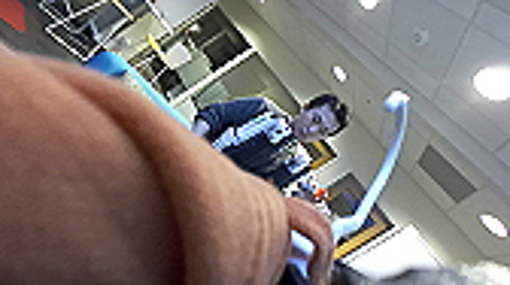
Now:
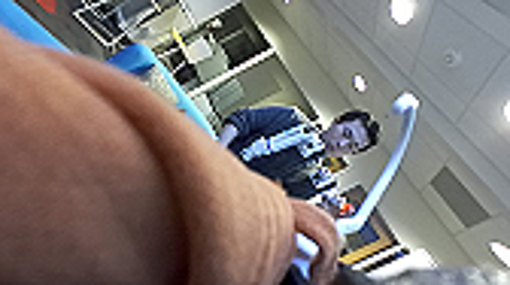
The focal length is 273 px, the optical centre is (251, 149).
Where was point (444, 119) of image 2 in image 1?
[422, 99]
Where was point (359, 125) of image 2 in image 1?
[328, 110]
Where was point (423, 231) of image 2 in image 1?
[416, 211]
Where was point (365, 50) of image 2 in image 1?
[340, 39]
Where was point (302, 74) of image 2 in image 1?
[282, 69]
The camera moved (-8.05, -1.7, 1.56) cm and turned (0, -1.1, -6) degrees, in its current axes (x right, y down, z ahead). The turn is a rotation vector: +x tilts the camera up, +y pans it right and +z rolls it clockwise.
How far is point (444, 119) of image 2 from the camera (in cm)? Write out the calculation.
In image 1: (422, 99)
Lens distortion: small
Corrected for the turn = (422, 99) rotated by (0, 1.1, 6) degrees = (434, 117)
Shift in x = 434 − 444 = -10 px
Pixels from centre = 434 − 251 = 183 px
Depth = (focal length × move right − pixels from centre × move ahead) / shift = (273 × (-8.05) − 183 × 1.56) / (-10) = (-2197.65 − 285.48) / (-10) = -2483.13 / (-10) = 248.3 cm
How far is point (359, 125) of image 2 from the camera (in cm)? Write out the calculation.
In image 1: (328, 110)
Lens distortion: small
Corrected for the turn = (328, 110) rotated by (0, 1.1, 6) degrees = (337, 118)
Shift in x = 337 − 359 = -22 px
Pixels from centre = 337 − 251 = 86 px
Depth = (focal length × move right − pixels from centre × move ahead) / shift = (273 × (-8.05) − 86 × 1.56) / (-22) = (-2197.65 − 134.16) / (-22) = -2331.81 / (-22) = 106.0 cm
